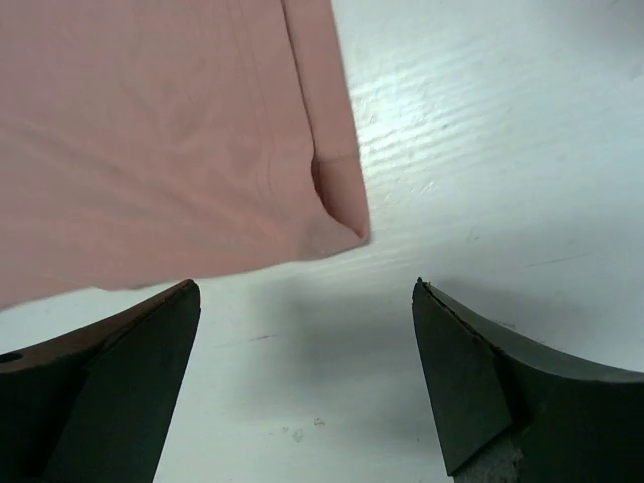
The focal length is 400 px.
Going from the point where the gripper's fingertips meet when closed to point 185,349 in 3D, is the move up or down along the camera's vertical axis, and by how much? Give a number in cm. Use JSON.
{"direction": "down", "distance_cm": 1.9}

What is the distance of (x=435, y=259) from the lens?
0.592ft

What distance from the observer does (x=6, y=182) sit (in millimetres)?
227

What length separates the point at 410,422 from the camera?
0.194 metres

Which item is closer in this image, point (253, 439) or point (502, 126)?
point (502, 126)

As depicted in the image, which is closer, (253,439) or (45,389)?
(45,389)

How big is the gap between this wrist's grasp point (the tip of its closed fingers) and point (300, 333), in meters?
0.059

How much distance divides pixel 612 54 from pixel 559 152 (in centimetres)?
4.1

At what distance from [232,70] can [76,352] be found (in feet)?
0.505

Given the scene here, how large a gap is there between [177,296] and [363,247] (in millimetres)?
91

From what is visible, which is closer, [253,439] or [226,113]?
[226,113]

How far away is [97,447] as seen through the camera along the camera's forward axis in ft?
0.270

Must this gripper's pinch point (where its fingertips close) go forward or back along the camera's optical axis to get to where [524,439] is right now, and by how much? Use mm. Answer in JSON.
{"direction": "back", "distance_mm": 80}

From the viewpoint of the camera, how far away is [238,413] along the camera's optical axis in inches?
8.52

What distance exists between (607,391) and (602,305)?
0.144 metres

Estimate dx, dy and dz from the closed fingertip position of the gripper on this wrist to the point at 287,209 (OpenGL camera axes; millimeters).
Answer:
(-11, 35, -41)

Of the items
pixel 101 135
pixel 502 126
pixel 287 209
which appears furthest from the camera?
pixel 101 135

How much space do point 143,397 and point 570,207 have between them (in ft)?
0.568

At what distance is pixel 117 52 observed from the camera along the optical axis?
203 millimetres

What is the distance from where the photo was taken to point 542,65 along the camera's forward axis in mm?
160

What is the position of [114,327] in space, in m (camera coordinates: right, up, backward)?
(-0.051, -0.020, -0.096)

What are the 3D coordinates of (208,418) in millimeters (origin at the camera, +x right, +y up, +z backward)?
(-64, -97, -222)

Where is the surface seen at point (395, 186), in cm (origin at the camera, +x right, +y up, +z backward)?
(3.4, 2.8, -18.0)

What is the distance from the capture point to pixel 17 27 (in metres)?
0.213

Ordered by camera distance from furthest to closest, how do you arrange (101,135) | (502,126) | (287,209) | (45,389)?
(101,135)
(287,209)
(502,126)
(45,389)

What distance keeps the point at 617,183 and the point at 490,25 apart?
0.084 metres

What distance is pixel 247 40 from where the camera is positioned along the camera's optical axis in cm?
18.6
